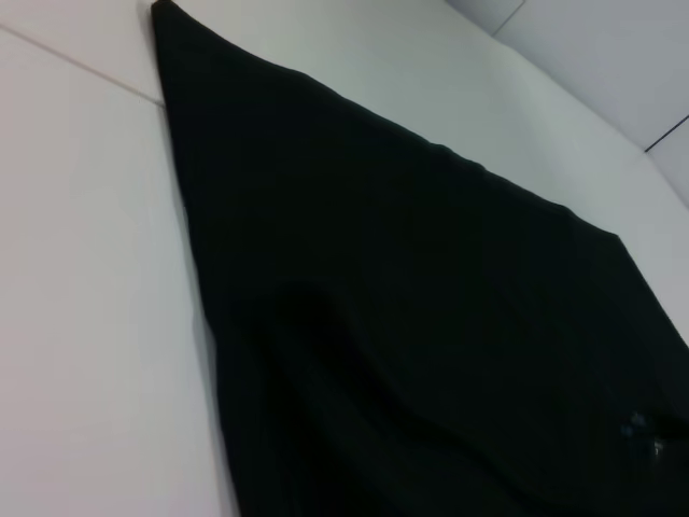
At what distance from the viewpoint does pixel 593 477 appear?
0.358 meters

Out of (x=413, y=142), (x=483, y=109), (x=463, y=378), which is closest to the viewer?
(x=463, y=378)

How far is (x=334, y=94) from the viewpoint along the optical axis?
455 millimetres

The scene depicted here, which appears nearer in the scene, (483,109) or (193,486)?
(193,486)

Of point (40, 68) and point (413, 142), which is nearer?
point (40, 68)

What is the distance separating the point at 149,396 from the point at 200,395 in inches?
0.76

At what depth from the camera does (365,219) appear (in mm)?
377

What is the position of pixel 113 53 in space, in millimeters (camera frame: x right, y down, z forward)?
(-109, -102, 324)

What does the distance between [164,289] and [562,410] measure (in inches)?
9.81

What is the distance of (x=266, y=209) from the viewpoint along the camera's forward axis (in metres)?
0.318

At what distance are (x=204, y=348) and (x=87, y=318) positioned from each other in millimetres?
43

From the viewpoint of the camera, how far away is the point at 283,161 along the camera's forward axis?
0.357 meters

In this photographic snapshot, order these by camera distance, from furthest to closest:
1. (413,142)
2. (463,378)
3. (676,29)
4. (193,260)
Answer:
(676,29)
(413,142)
(463,378)
(193,260)

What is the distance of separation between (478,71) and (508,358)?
0.482 m

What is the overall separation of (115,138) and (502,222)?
320mm

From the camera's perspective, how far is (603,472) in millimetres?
368

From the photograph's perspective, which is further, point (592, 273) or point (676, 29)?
point (676, 29)

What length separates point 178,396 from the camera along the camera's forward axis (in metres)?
0.221

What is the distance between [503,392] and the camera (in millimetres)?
353

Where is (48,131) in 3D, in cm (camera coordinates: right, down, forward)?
(-11.4, -5.2, 26.2)

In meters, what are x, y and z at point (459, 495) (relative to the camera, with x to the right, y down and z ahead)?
(0.051, 0.097, 0.275)

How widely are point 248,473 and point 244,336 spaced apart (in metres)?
0.055

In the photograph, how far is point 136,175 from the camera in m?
0.278
